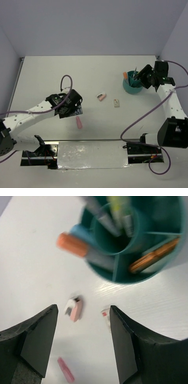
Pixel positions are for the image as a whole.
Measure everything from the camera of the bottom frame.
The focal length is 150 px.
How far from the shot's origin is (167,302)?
0.28 metres

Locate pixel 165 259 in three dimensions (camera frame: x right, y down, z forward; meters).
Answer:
(0.106, -0.045, 0.229)

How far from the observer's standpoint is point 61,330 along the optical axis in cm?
47.9

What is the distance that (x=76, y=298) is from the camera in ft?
1.31

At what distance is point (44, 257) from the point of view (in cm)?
45.1

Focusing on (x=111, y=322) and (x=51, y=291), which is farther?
(x=51, y=291)

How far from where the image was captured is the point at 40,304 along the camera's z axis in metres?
0.51

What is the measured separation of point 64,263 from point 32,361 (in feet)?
1.13

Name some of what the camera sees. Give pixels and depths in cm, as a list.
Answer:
- orange highlighter [71, 244]: 22.1 cm

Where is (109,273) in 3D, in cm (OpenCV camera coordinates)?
(2.4, -2.7, 25.2)

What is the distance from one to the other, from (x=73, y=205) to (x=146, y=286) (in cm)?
24.7

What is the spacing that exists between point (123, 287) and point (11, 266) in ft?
1.50

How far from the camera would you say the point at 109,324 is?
1.150 ft

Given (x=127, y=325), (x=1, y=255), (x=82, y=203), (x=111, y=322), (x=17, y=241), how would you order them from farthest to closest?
(x=1, y=255)
(x=17, y=241)
(x=82, y=203)
(x=111, y=322)
(x=127, y=325)

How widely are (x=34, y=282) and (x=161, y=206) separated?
1.371 feet

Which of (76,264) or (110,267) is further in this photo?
(76,264)

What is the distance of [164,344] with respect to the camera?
0.140 ft

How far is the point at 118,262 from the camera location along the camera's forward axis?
8.71 inches
